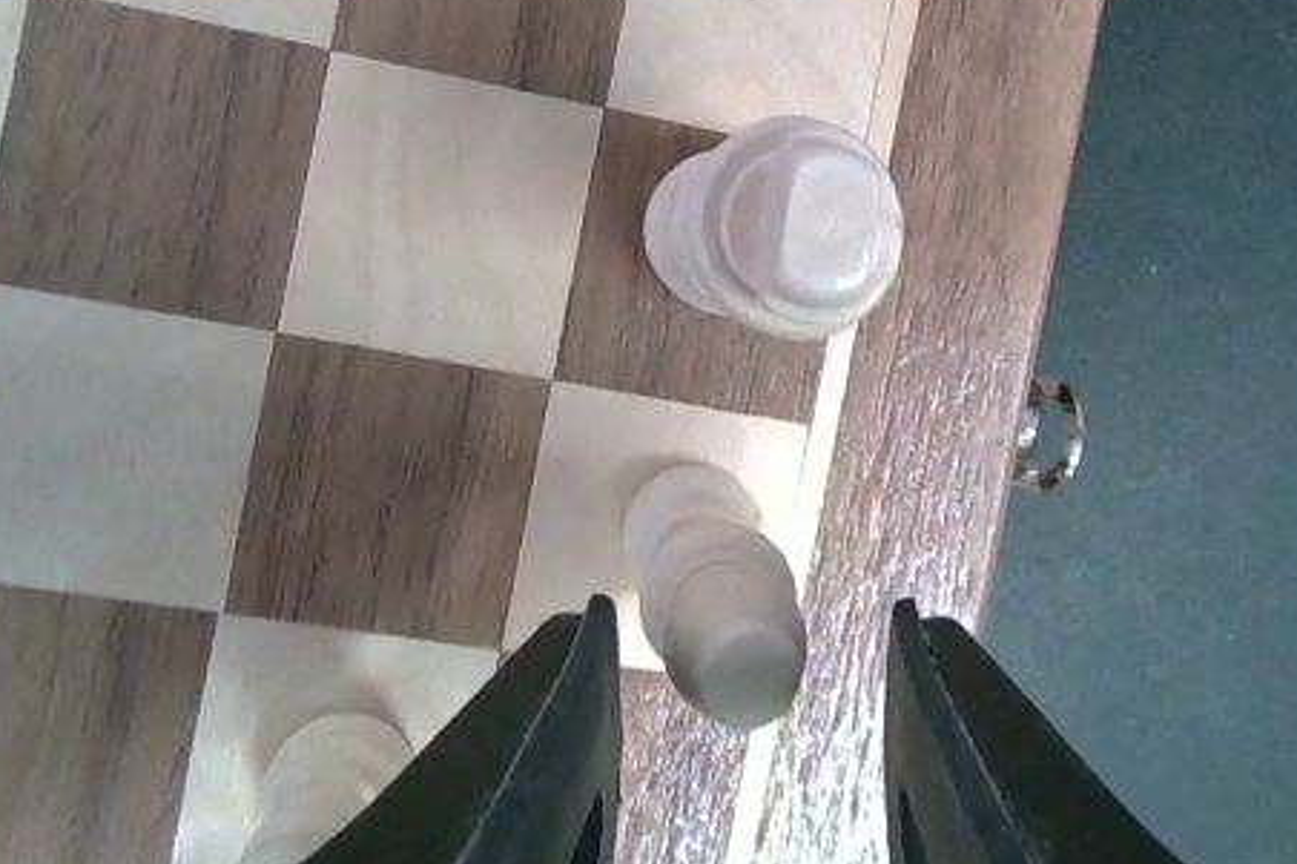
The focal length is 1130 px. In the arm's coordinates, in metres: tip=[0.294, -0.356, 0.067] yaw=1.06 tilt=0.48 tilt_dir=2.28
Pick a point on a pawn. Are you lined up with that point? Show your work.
Pawn: at (718, 592)
Going straight down, the gripper lands at: (757, 674)
Offset right in the image ≈ -0.004 m
Offset up in the image ≈ 0.007 m
Image right, in the arm's axes = (cos(yaw), sin(yaw)) = (cos(1.06), sin(1.06)) = (0.489, 0.872)
Image up, in the arm's axes = (-sin(yaw), cos(yaw)) = (-0.872, 0.489)
Move = offset right × image right + offset up × image up = -0.004 × (0.489, 0.872) + 0.007 × (-0.872, 0.489) = (-0.008, 0.000) m
Goal = tip + move = (0.294, -0.356) + (-0.008, 0.000) = (0.286, -0.356) m
Distance to move = √((-0.008)² + 0.000²) = 0.008 m
Lined up (within 0.02 m)? 0.008 < 0.02, so yes
